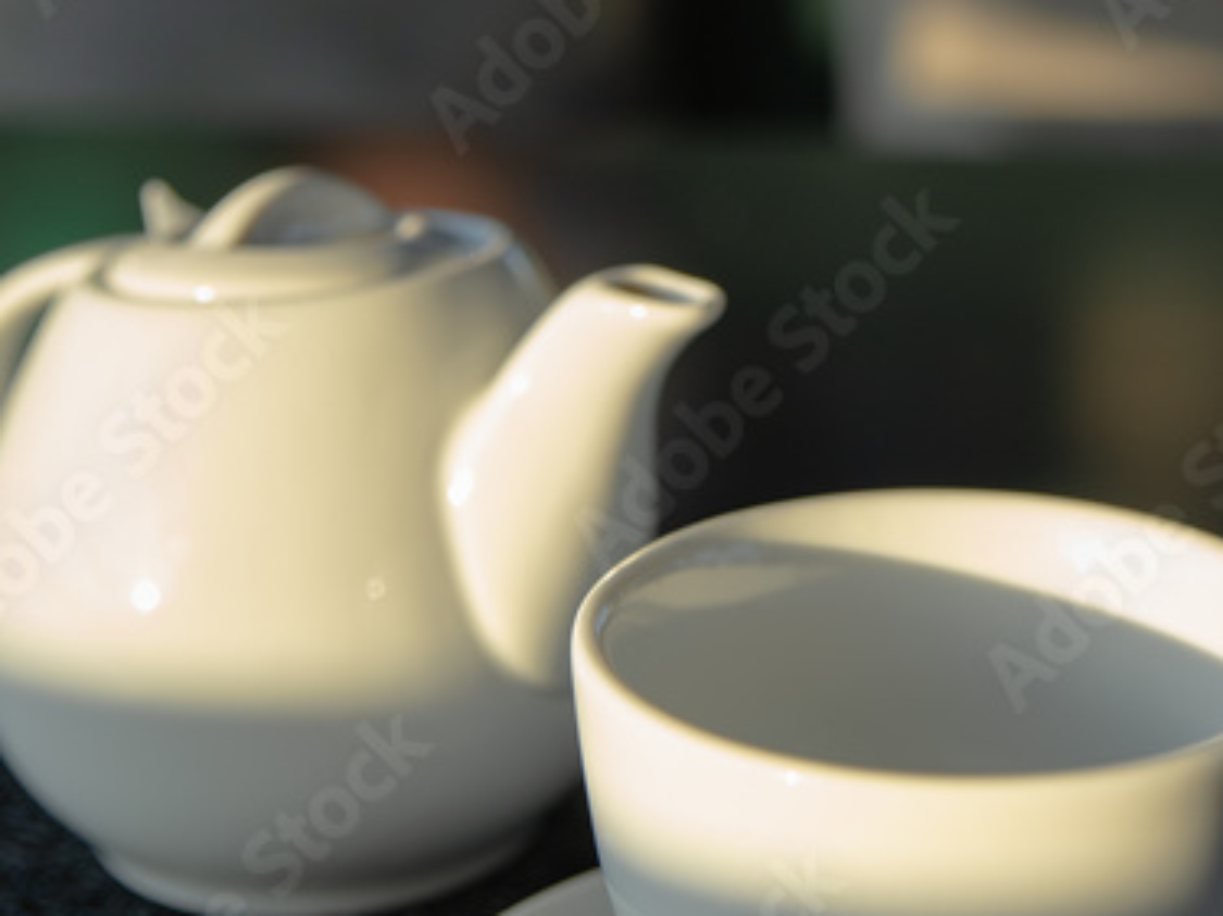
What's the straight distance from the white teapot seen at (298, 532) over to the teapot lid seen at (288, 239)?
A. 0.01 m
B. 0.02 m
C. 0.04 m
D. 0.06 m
D

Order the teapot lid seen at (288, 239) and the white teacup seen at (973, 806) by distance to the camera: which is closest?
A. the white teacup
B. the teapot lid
A

